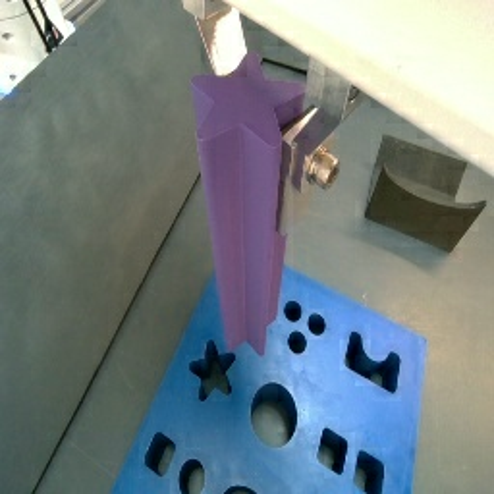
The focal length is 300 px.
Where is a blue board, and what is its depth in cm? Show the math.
Location: (348, 379)
Endpoints: (163, 381), (421, 381)
Span in pixels = 421 - 163 = 258 px
Real span ≈ 25.1 cm
Distance = focal length × real span / span in pixels = 300 × 25.1 / 258 = 29.2 cm
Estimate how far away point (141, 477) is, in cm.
26.0
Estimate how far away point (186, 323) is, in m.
0.373
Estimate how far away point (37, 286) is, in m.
0.310
